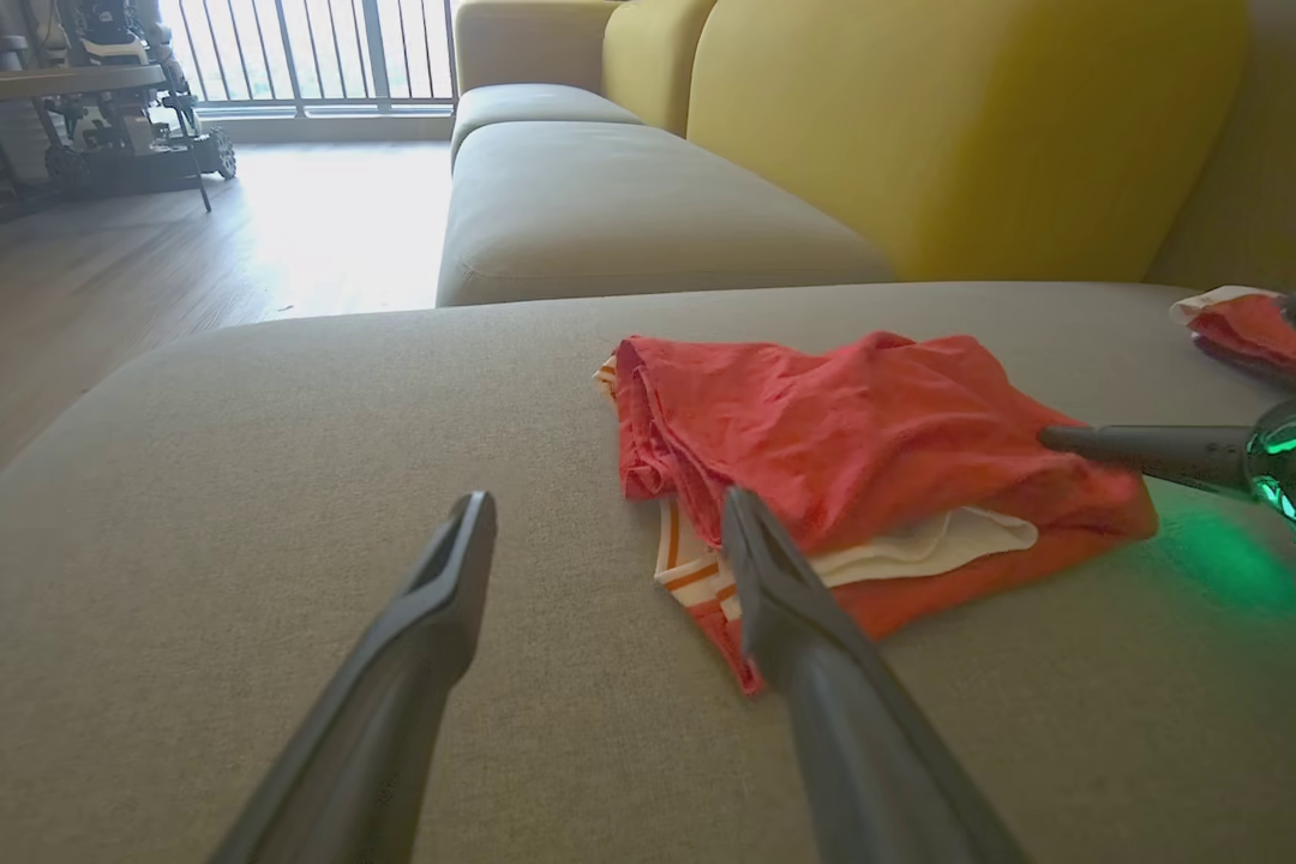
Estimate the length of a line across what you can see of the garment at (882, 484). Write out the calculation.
Real size: about 21.5 cm
Edges: (622, 490), (1141, 480)
Size in the image = sqrt((1141 - 622)^2 + (490 - 480)^2) = 519 px
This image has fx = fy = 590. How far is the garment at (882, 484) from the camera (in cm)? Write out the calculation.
Distance = focal length * real size / size in the image = 590 * 21.5 / 519 = 24.4 cm
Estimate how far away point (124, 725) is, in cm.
18.1
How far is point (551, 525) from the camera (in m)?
0.250
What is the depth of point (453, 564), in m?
0.083
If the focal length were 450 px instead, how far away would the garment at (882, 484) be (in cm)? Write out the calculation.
Distance = focal length * real size / size in the image = 450 * 21.5 / 519 = 18.6 cm
